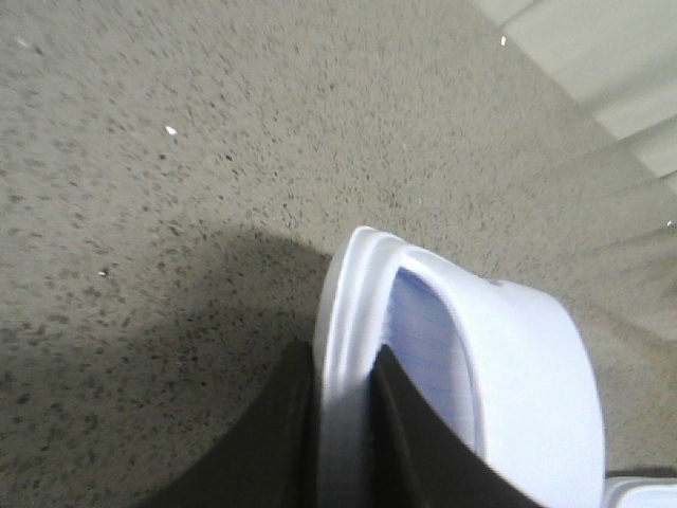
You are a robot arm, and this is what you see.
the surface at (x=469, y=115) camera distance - 0.382 m
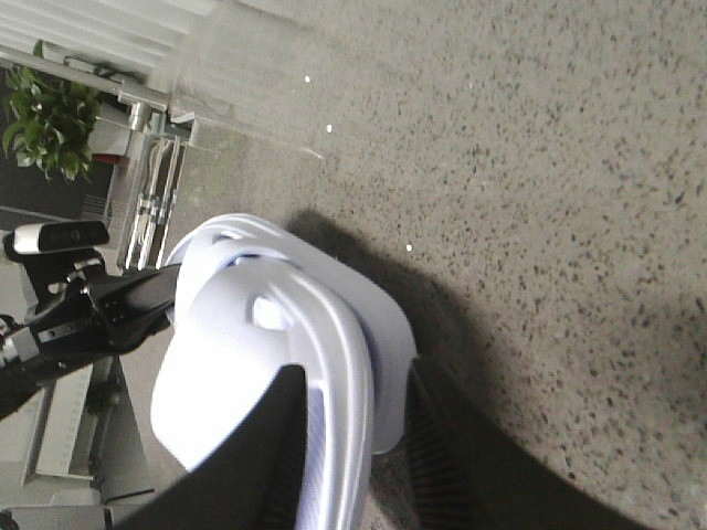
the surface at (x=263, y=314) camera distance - 0.223 m
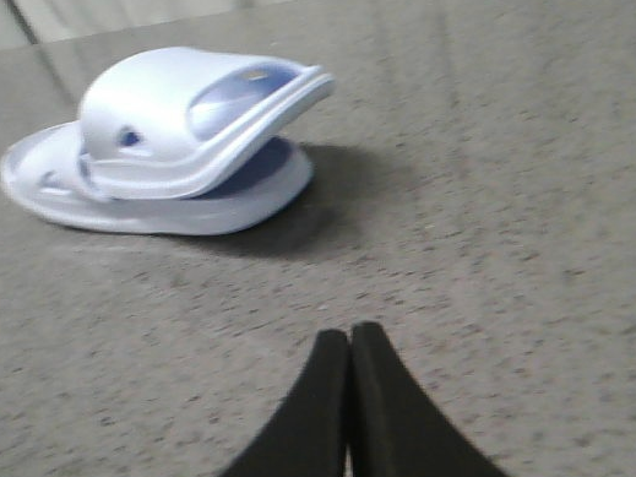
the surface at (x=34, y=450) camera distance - 0.265 m
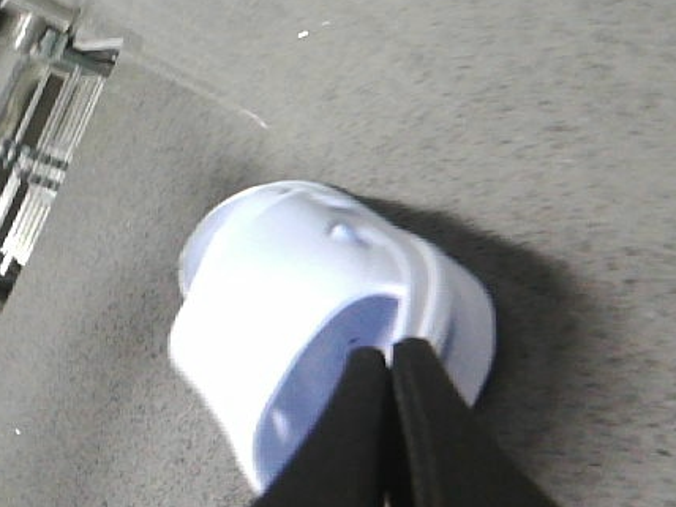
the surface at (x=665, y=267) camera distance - 0.265 m
